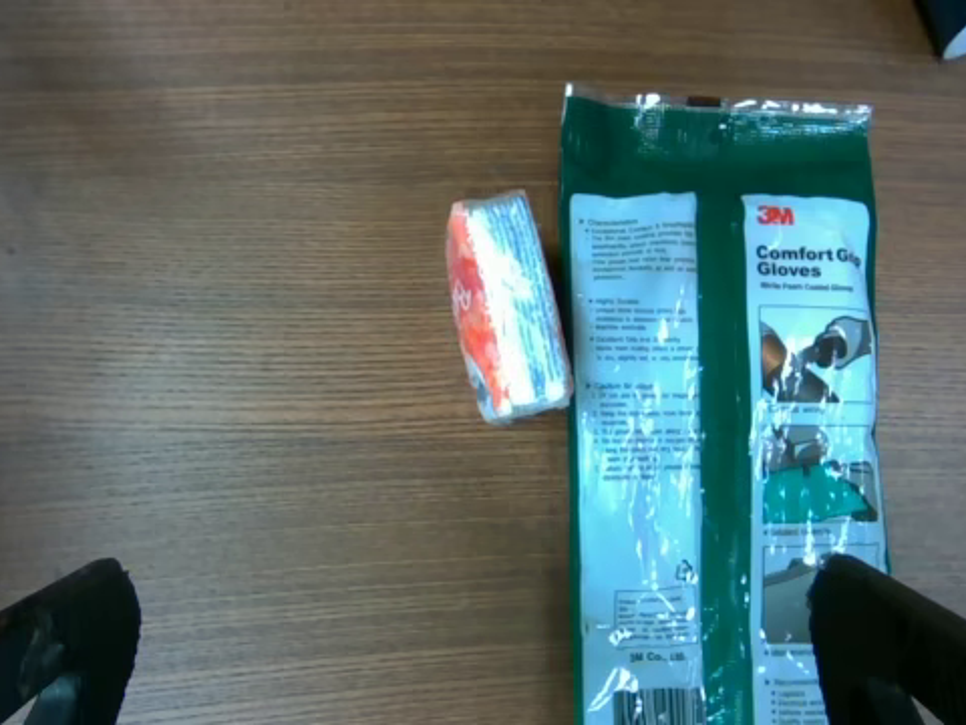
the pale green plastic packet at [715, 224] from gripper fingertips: 215mm
